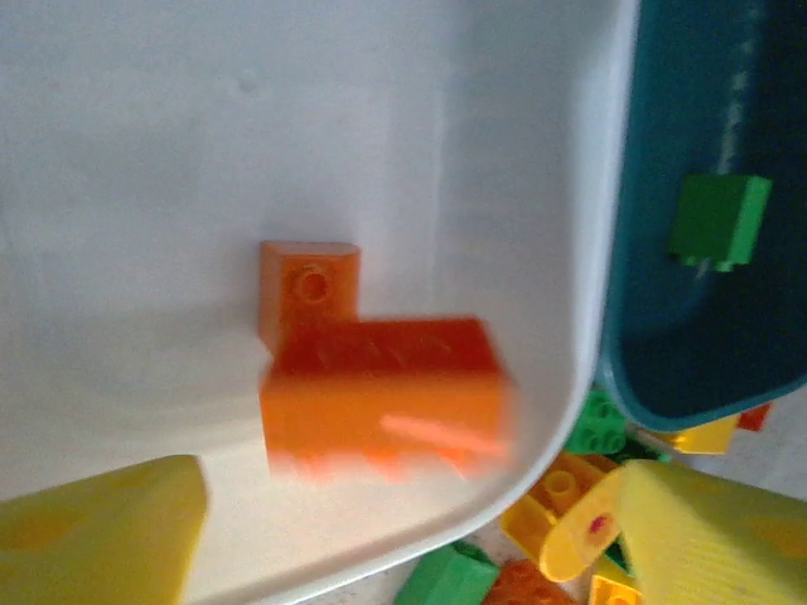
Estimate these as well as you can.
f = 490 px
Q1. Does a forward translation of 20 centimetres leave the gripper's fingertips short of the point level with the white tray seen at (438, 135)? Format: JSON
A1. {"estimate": false}

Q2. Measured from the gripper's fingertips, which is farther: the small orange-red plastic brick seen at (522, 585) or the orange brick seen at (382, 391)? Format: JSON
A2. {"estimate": "small orange-red plastic brick"}

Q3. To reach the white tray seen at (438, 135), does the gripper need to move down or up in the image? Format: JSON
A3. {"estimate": "up"}

